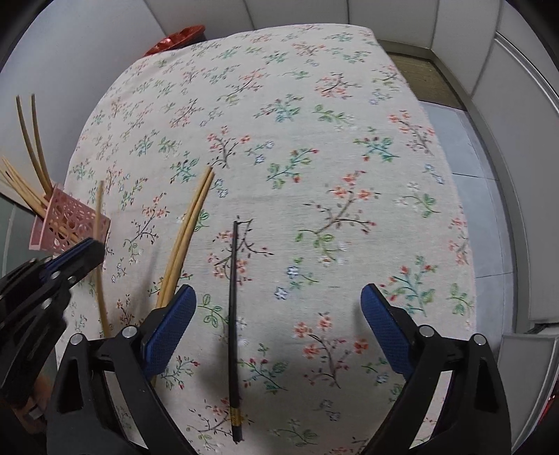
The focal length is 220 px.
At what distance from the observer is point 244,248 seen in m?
0.170

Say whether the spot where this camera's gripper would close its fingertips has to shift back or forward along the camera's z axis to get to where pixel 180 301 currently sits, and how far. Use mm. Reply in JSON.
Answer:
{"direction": "back", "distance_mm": 32}

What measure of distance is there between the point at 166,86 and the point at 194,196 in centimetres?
27.4

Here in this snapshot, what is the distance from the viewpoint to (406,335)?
68mm

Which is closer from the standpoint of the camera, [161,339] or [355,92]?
[161,339]

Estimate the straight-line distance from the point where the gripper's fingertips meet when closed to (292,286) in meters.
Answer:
0.025

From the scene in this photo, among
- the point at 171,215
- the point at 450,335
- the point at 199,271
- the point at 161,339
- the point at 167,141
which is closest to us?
the point at 161,339

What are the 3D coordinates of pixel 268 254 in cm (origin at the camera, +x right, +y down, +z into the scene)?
(-0.9, 2.0, 16.4)

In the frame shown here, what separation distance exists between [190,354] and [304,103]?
0.270 m

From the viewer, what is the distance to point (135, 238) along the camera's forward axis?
0.200 meters

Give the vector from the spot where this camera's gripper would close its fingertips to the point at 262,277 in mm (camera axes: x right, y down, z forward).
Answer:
(-14, 0, 30)

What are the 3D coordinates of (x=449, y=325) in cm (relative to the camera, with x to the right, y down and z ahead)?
(12.9, 7.3, 11.2)

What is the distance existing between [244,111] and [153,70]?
0.335 meters

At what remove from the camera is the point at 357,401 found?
0.112 metres

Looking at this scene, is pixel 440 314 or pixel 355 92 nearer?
pixel 440 314

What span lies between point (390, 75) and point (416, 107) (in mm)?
68

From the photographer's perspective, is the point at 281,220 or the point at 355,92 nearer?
the point at 281,220

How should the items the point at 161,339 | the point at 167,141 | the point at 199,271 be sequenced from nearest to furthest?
the point at 161,339 < the point at 199,271 < the point at 167,141

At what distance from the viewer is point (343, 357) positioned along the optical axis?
0.127 metres

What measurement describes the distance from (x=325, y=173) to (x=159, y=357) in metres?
0.173

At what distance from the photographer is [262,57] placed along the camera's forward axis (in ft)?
0.828

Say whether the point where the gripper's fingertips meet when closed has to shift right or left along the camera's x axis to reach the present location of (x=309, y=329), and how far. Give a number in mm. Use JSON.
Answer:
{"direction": "right", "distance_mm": 20}

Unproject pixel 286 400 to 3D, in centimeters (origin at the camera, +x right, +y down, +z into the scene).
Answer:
(0.5, 12.9, 12.4)

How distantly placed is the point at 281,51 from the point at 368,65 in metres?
0.135

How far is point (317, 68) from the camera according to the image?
22.2 centimetres

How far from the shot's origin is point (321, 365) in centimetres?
12.9

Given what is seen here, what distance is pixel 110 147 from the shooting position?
271 mm
